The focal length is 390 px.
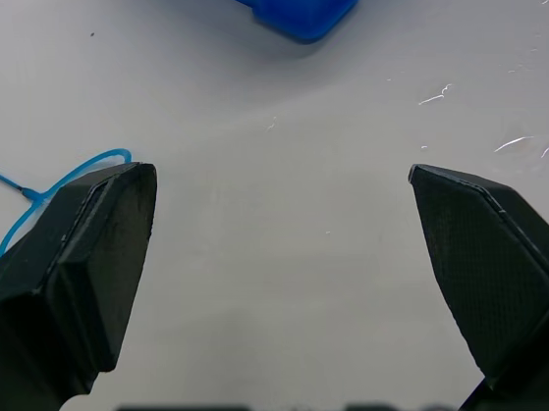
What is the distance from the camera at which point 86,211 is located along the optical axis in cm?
6.4

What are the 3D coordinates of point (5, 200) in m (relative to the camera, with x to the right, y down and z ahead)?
(-0.145, -0.003, 0.200)

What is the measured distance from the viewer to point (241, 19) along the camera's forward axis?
8.32 inches

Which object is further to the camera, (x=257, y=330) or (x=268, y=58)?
(x=268, y=58)

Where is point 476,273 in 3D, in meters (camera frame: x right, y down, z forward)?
(0.038, 0.013, 0.073)

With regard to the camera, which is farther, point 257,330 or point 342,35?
point 342,35

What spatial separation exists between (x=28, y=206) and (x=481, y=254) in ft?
0.671

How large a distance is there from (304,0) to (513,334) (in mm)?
163

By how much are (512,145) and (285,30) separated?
0.408ft

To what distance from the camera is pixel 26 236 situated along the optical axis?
0.059 meters

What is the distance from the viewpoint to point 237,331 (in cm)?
12.1

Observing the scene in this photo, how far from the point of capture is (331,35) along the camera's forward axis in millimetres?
200

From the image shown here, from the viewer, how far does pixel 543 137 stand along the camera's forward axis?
0.497ft

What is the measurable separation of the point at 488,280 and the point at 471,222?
0.037 ft

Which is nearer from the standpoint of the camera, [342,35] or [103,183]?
[103,183]

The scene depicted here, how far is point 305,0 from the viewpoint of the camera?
17.5 centimetres

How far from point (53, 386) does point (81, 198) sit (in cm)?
3.1

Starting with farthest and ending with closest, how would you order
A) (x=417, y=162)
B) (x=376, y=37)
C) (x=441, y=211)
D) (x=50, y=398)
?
(x=376, y=37) → (x=417, y=162) → (x=441, y=211) → (x=50, y=398)

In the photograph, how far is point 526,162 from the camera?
14.9 centimetres

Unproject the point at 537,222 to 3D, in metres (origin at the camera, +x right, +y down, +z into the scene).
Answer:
(0.045, 0.003, 0.066)

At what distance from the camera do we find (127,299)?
0.244 ft

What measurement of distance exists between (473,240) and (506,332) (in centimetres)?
1.7

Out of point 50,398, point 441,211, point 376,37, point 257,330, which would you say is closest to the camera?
point 50,398
